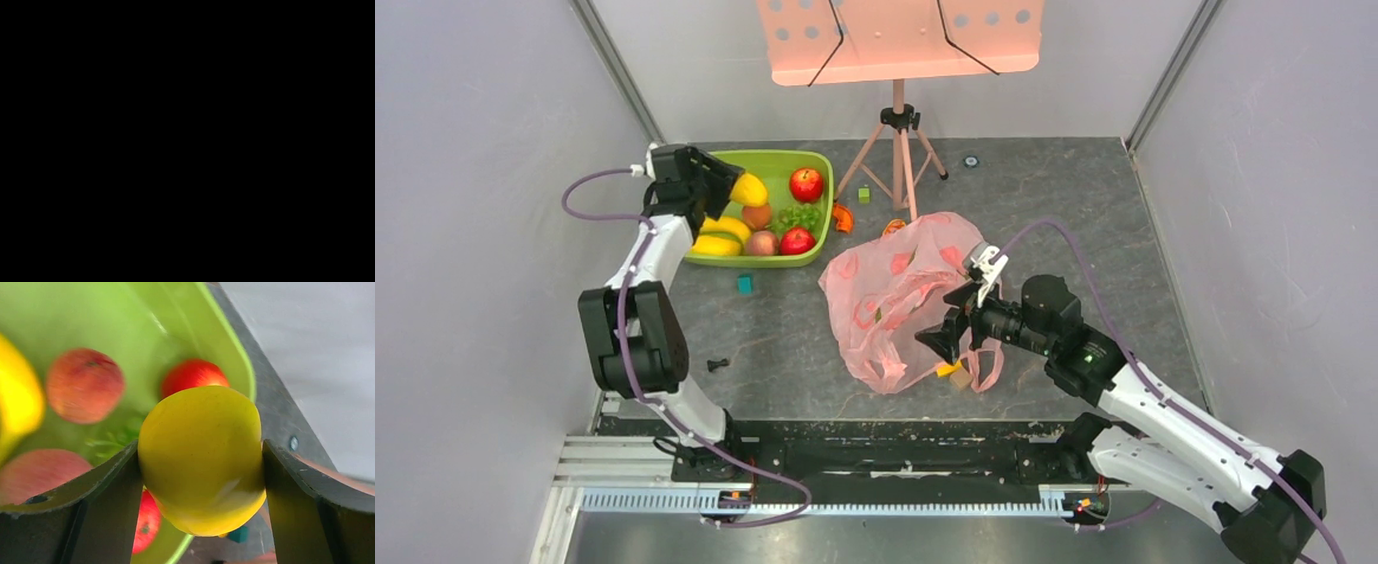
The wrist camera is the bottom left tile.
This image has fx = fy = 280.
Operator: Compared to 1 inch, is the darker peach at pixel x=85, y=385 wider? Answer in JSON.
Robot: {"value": true}
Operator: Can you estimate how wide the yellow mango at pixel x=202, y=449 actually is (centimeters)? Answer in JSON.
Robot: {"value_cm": 5.6}
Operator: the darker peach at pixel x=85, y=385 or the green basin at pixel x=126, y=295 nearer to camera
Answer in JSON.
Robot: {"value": "darker peach"}
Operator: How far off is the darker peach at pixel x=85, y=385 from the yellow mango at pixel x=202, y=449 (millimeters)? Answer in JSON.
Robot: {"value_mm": 150}
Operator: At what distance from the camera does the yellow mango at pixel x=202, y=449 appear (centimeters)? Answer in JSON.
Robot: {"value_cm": 11.5}
